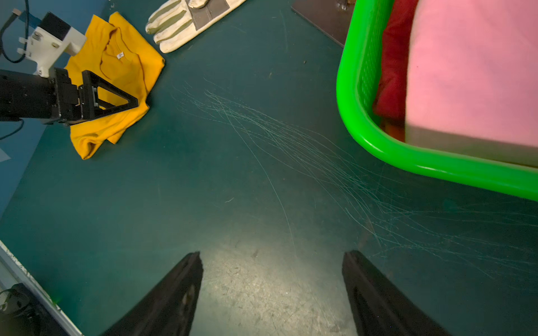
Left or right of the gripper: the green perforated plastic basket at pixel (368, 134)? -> Right, as far as I can tell.
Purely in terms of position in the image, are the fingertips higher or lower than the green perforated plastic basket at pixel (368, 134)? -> The fingertips are lower in the image.
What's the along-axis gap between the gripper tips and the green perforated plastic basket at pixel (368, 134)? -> Around 7.5 centimetres to go.
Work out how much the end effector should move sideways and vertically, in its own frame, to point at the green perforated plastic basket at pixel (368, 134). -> Move the gripper 7.5 centimetres right and 4.1 centimetres up.
